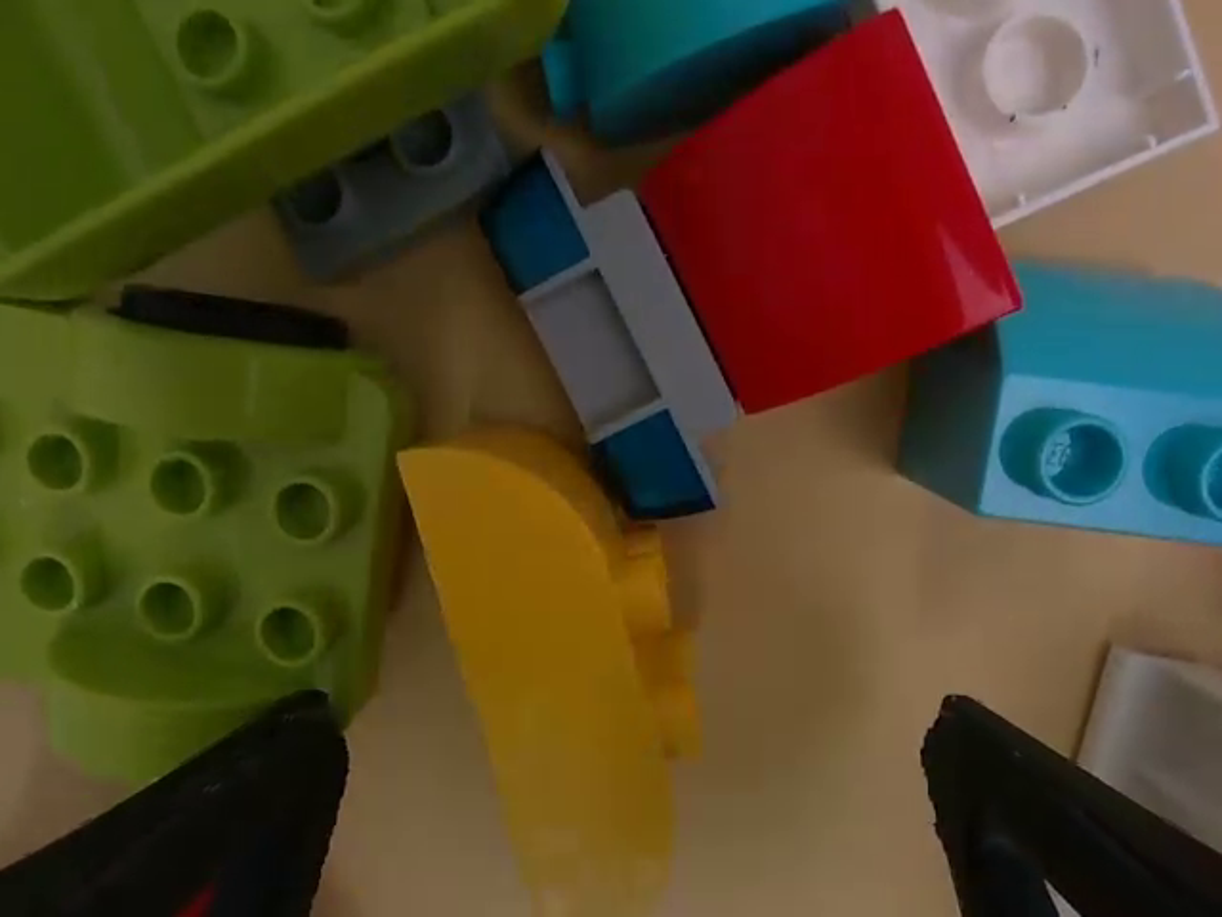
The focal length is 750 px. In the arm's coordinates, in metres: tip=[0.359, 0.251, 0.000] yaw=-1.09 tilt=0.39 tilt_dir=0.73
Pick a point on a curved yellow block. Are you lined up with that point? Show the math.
Curved yellow block: pixel (545, 658)
Spot straight below the gripper: (631, 736)
Error right in the image: about -0.007 m
Error up in the image: about 0.014 m
Image right, in the arm's axes = (cos(yaw), sin(yaw)) = (cos(-1.09), sin(-1.09)) = (0.462, -0.887)
Image up, in the arm's axes = (-sin(yaw), cos(yaw)) = (0.887, 0.462)
Move = error right * image right + error up * image up = -0.007 * (0.462, -0.887) + 0.014 * (0.887, 0.462) = (0.009, 0.013) m
Goal = tip + move = (0.359, 0.251) + (0.009, 0.013) = (0.368, 0.264) m
Length of the move = sqrt(0.009^2 + 0.013^2) = 0.016 m
Lined up (within 0.02 m)? 0.016 < 0.02, so yes
